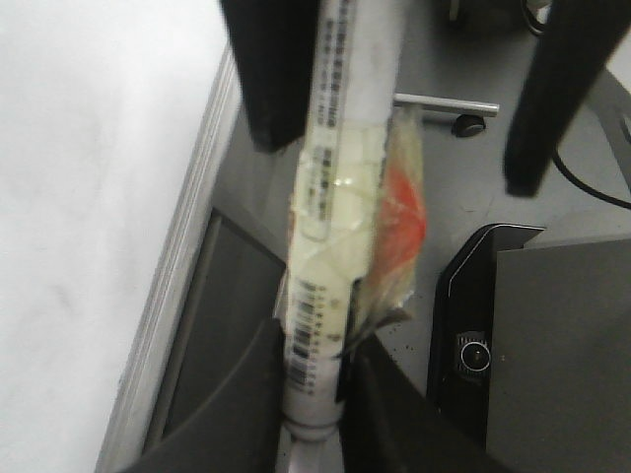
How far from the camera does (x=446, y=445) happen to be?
0.067m

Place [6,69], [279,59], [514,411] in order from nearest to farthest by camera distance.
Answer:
[279,59]
[6,69]
[514,411]

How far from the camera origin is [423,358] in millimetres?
1010

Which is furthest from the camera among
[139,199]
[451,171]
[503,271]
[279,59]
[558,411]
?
[451,171]

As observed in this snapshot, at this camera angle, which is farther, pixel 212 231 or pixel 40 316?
pixel 212 231

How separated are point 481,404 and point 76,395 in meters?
0.768

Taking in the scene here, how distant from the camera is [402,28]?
8.2 centimetres

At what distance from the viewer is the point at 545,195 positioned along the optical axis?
1.090m

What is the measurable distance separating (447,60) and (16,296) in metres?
1.137

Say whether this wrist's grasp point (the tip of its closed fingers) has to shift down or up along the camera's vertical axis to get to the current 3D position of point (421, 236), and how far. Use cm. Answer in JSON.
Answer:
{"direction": "up", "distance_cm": 2.9}

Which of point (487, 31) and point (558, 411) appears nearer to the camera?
point (558, 411)

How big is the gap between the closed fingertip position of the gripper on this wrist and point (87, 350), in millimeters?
168

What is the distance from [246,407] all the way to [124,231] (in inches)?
7.75

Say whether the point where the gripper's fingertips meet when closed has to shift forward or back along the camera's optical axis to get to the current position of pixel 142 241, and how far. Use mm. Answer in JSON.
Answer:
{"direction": "forward", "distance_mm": 141}

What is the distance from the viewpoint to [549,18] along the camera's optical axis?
66mm

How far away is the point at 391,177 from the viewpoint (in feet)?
0.311

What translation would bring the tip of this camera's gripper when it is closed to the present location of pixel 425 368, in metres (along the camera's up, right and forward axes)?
(-0.278, 0.224, 0.886)

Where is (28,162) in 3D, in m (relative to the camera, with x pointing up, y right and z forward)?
(0.025, -0.130, 0.222)

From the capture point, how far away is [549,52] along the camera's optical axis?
67 mm

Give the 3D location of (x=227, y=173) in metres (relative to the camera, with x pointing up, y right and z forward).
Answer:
(0.025, -0.053, 0.289)

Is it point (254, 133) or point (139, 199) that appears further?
point (139, 199)

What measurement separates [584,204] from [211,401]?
1.168 meters

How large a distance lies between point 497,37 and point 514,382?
822 millimetres

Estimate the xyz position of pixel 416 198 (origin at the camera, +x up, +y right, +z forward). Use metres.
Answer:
(0.004, 0.021, 0.100)

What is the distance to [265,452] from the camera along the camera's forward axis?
68mm

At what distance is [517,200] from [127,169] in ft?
3.292

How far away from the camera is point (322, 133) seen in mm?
83
